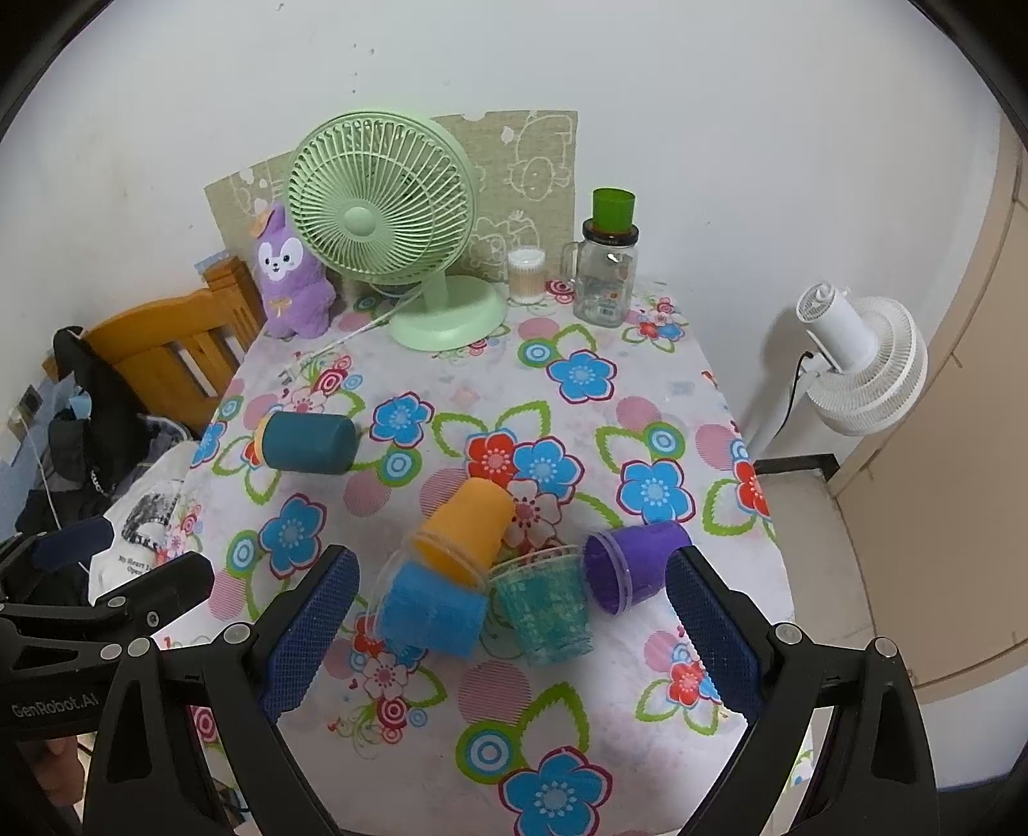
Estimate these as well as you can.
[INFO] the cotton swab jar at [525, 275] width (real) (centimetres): 5.5
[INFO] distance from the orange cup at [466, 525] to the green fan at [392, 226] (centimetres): 28.4
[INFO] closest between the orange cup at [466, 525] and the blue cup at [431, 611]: blue cup
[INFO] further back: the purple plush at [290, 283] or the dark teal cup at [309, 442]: purple plush
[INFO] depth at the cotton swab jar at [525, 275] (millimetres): 529
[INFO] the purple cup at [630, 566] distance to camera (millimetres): 253
